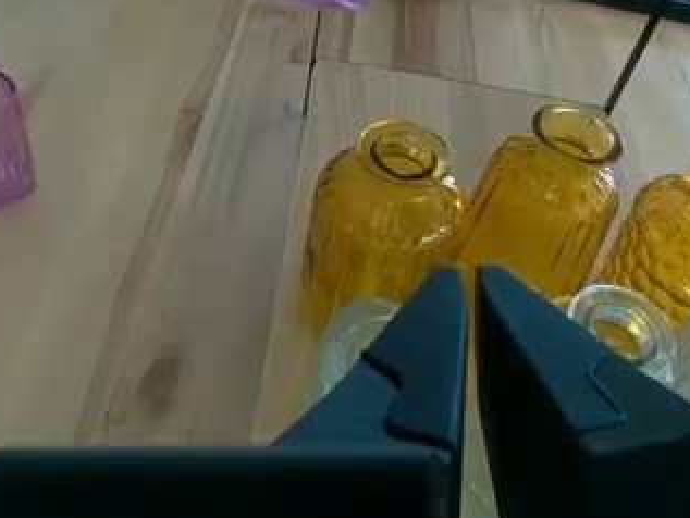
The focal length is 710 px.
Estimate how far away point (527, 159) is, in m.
0.28
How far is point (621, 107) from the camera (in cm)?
56.9
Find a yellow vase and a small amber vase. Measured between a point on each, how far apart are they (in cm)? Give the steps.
Yellow vase: at (545, 201), depth ≈ 27.4 cm
Small amber vase: at (390, 199), depth ≈ 26.0 cm
Gap across the image ≈ 5.9 cm
Depth gap = 27.4 − 26.0 = 1.4 cm
Total distance = √(gap across the image² + depth gap²) = √(5.9² + 1.4²) = 6.1 cm
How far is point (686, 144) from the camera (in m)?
0.55
